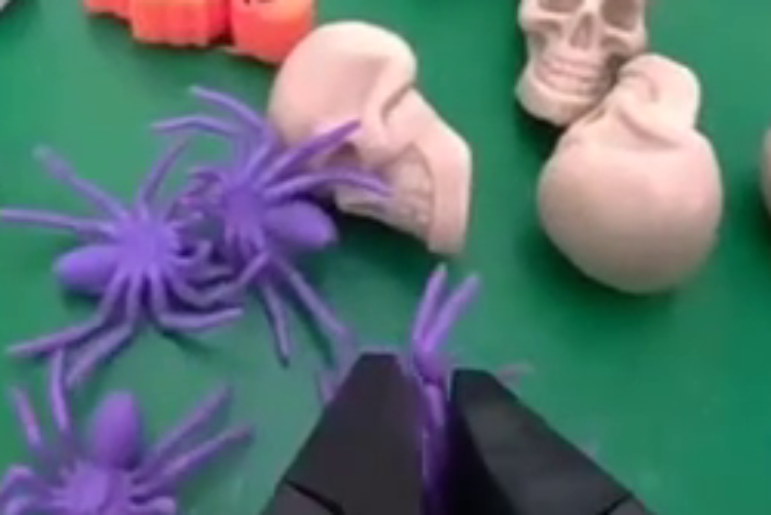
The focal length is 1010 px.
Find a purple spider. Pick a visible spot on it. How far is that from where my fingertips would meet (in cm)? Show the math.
Where the fingertips would meet: at (429, 413), depth ≈ 10.9 cm
Purple spider: at (251, 195), depth ≈ 12.6 cm
Forward = object depth - fingertip depth = 12.6 - 10.9 = 1.7 cm
Right of the fingertips ≈ -2.1 cm
Down from the fingertips ≈ -2.4 cm
Distance = √(forward² + right² + down²) = √(1.7² + (-2.1)² + (-2.4)²) = 3.6 cm
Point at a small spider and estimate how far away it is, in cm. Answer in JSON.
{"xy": [155, 282], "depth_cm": 12.5}
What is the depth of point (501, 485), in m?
0.075
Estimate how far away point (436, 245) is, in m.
0.126
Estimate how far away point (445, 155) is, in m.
0.124
